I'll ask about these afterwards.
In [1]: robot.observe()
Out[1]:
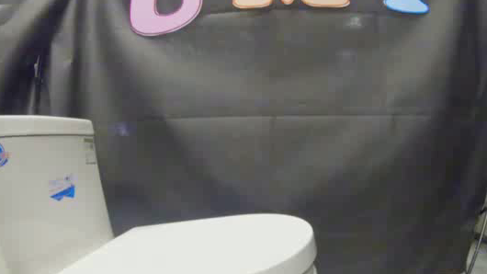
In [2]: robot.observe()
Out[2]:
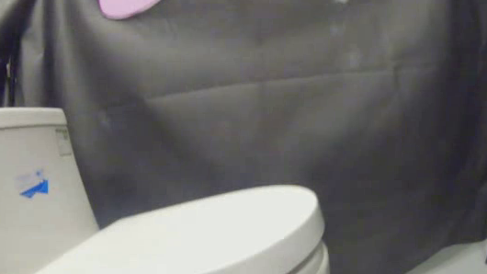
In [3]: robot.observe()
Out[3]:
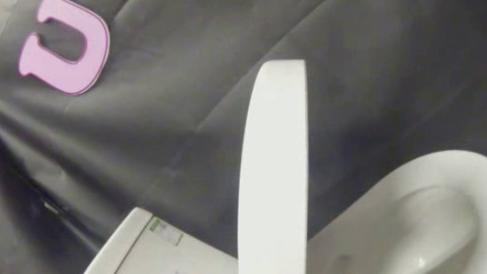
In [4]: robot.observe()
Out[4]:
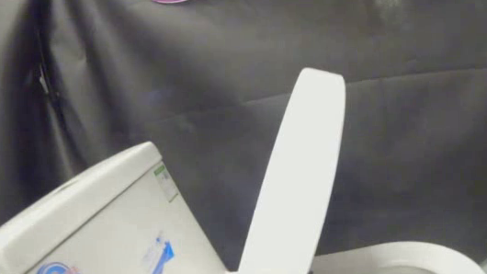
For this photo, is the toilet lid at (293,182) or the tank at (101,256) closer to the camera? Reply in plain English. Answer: Going with the toilet lid.
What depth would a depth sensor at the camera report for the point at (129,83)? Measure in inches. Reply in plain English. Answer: 29.0 in from the camera.
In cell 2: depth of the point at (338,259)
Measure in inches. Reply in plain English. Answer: 28.3 in, roughly.
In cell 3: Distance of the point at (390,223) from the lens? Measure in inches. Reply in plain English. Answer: It's roughly 13.9 in from the lens.
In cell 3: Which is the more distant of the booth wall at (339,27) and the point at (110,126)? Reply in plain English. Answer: The point at (110,126), I'd say.
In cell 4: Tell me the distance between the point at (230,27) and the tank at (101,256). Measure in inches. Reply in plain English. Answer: About 23.2 in.
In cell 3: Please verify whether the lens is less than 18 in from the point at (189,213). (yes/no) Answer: No
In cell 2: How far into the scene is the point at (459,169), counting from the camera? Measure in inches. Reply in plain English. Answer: 27.5 in from the camera.
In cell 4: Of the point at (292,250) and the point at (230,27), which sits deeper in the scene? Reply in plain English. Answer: Farther: the point at (230,27)
